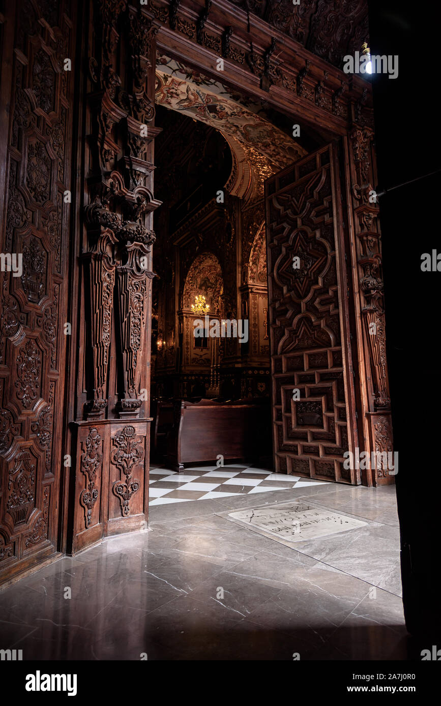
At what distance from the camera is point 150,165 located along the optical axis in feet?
10.9

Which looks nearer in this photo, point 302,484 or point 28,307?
point 28,307

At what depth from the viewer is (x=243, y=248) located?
377 inches

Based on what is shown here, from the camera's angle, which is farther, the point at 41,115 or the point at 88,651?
the point at 41,115

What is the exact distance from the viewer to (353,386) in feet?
15.9

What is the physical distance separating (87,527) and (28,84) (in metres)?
2.85

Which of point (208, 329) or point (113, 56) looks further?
point (208, 329)

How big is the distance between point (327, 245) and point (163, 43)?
2757 mm

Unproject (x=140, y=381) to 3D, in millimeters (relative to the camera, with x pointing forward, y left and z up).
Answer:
(3197, 634, -223)

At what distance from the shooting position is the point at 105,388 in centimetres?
295

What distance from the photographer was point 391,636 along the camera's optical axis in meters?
1.60

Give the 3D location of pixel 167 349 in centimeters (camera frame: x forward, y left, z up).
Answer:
(1260, 166, 12)

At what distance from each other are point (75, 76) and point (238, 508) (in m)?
3.77

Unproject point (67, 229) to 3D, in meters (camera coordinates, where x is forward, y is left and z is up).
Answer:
(2.87, 1.08, 0.87)

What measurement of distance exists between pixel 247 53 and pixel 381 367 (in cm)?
389

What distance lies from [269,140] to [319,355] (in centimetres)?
325

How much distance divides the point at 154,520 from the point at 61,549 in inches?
35.3

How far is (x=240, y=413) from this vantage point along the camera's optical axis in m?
6.45

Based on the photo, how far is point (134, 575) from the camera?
2234mm

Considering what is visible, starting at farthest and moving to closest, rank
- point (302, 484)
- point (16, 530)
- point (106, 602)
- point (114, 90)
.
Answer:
point (302, 484)
point (114, 90)
point (16, 530)
point (106, 602)

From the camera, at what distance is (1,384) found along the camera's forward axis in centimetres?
222

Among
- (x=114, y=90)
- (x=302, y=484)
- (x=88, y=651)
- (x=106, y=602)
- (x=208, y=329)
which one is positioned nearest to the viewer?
(x=88, y=651)

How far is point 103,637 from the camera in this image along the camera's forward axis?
1.61 metres
